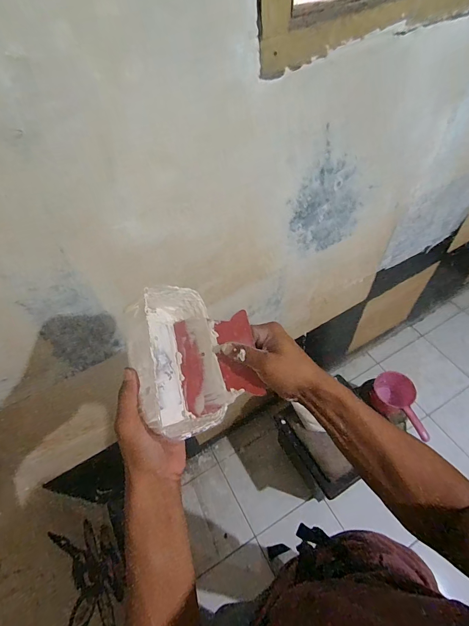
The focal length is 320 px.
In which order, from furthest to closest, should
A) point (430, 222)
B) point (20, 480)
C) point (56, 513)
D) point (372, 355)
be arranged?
point (372, 355)
point (430, 222)
point (56, 513)
point (20, 480)

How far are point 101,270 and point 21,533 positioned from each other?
0.673m

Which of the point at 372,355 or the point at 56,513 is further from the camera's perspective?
the point at 372,355

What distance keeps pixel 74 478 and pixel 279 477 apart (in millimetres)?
746

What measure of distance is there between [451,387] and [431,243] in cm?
73.8

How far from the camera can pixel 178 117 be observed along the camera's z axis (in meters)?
0.416

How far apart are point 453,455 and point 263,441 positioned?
76.5cm

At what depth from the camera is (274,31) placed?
413 mm

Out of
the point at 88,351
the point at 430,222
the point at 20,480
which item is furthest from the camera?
the point at 430,222

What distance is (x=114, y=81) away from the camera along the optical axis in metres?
0.361

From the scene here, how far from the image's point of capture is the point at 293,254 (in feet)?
2.475

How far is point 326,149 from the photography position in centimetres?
59.2

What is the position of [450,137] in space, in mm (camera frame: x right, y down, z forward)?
(497, -403, 747)

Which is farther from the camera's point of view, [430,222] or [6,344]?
[430,222]

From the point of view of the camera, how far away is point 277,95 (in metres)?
0.469

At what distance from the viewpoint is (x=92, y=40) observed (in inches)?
13.00

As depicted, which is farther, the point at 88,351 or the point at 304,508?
the point at 304,508

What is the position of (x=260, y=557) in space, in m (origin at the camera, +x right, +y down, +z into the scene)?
(0.092, 0.861, 1.141)

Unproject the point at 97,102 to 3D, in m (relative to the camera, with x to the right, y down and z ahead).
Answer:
(-0.155, -0.237, 0.366)

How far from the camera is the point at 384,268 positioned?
1.048m

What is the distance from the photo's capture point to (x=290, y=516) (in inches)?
47.86

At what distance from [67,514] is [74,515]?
0.030 metres

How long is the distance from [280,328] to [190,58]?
0.335 meters
